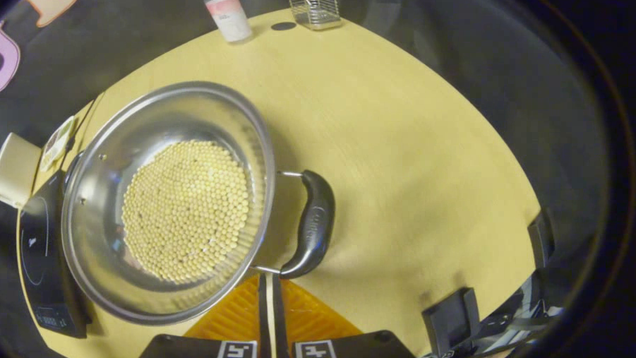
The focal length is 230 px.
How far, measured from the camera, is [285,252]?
7.91 inches

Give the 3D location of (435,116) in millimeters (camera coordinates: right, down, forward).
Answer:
(159, -91, 261)

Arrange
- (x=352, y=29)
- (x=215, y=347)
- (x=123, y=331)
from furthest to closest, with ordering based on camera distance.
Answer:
(x=352, y=29) → (x=123, y=331) → (x=215, y=347)

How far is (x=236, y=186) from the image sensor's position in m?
0.228

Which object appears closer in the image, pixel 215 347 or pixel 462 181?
pixel 215 347

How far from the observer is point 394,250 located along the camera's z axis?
198 mm

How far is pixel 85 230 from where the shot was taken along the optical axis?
0.540 ft

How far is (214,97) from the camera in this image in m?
0.200

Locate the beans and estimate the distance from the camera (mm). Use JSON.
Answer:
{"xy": [186, 220], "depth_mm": 215}

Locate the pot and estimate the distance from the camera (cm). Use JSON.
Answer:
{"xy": [97, 212], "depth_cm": 18.9}

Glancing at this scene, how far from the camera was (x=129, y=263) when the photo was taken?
184 mm

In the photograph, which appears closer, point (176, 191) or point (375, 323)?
point (375, 323)

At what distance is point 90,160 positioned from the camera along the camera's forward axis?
18.1cm

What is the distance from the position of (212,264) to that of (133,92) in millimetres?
456

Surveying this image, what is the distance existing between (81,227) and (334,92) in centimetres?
39.4

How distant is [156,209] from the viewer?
22.0cm

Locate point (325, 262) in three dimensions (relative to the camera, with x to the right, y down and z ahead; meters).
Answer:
(0.009, 0.086, 0.195)

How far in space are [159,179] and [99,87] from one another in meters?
0.487

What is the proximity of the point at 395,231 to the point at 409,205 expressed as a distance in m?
0.033
